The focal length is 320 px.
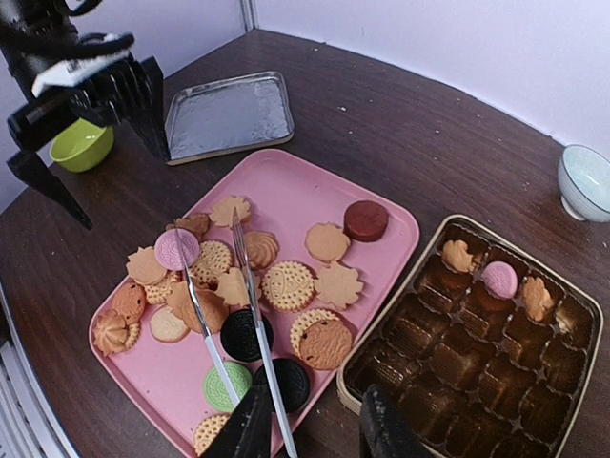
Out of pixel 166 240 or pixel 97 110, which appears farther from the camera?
pixel 166 240

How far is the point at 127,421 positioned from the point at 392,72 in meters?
0.61

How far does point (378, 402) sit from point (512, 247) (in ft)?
0.77

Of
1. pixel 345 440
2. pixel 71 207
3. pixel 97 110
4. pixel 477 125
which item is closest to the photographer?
pixel 97 110

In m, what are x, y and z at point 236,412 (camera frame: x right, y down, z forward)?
(-0.019, 0.049, 0.075)

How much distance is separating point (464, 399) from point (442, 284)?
0.09 metres

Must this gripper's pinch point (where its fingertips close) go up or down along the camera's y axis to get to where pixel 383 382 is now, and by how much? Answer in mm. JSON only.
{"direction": "down", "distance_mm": 53}

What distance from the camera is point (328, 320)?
258 millimetres

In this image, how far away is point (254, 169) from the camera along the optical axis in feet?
1.25

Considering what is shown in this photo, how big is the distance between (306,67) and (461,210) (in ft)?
1.21

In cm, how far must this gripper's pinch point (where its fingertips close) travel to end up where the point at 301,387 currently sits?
15.6

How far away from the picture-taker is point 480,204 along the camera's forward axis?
1.110 feet

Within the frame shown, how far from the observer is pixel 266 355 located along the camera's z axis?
0.24 metres

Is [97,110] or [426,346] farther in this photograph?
[426,346]

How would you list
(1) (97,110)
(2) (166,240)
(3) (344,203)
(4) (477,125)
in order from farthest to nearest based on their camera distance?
1. (4) (477,125)
2. (3) (344,203)
3. (2) (166,240)
4. (1) (97,110)

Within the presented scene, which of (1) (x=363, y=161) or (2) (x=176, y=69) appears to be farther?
(2) (x=176, y=69)

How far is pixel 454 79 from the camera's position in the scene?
493 mm

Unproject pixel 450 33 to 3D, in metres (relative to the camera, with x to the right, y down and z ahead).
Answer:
(0.233, -0.319, 0.436)

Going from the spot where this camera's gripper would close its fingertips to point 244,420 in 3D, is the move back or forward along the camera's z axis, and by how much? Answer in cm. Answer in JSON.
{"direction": "back", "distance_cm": 2.1}

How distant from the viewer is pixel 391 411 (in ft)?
0.24

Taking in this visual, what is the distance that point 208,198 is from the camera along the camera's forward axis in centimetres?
34.9

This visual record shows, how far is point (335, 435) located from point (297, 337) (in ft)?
0.29

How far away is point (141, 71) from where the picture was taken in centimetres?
14.0

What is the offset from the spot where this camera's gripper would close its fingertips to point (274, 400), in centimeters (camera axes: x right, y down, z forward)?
(-2.9, 7.8, 13.1)

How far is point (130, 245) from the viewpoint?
1.090 feet

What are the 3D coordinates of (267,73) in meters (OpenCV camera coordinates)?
(-0.071, -0.257, 0.502)

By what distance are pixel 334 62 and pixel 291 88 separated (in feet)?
0.38
